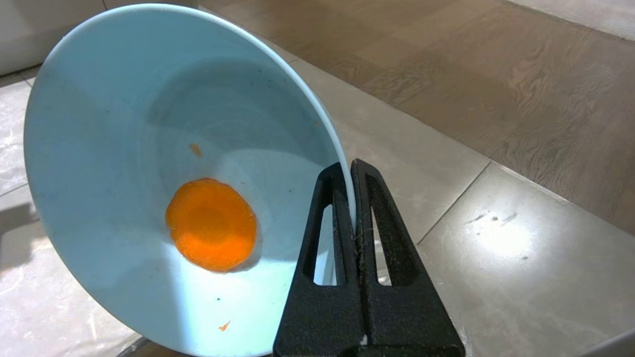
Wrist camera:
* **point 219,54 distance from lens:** 14.0 centimeters
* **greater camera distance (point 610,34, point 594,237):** point 610,34
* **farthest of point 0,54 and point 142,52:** point 0,54
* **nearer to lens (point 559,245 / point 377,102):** point 559,245
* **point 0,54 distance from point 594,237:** 138.7 centimeters
